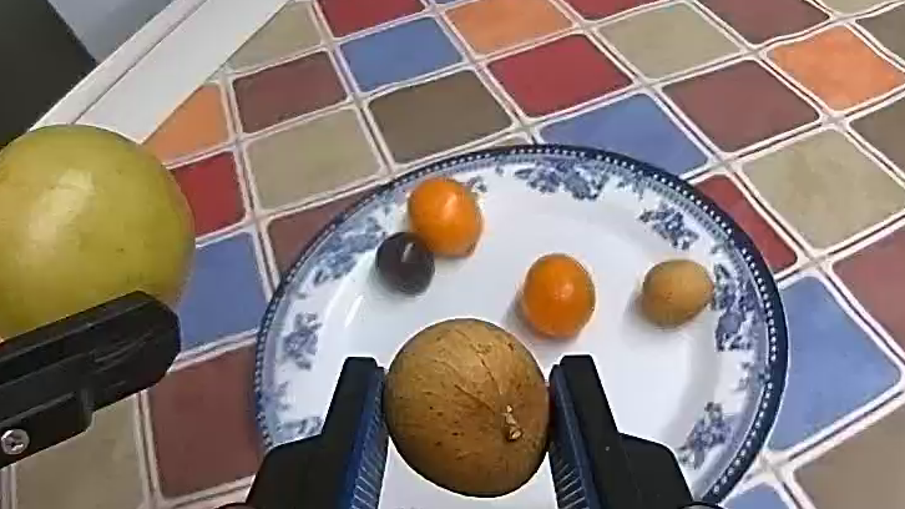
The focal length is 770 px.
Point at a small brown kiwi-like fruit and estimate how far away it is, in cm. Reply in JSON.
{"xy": [465, 392], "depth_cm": 10.7}
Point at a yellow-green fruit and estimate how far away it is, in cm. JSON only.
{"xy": [70, 217], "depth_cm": 12.5}
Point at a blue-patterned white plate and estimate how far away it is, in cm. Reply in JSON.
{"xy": [701, 386], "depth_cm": 28.3}
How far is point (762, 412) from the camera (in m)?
0.260
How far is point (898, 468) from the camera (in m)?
0.245
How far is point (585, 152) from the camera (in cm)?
37.9
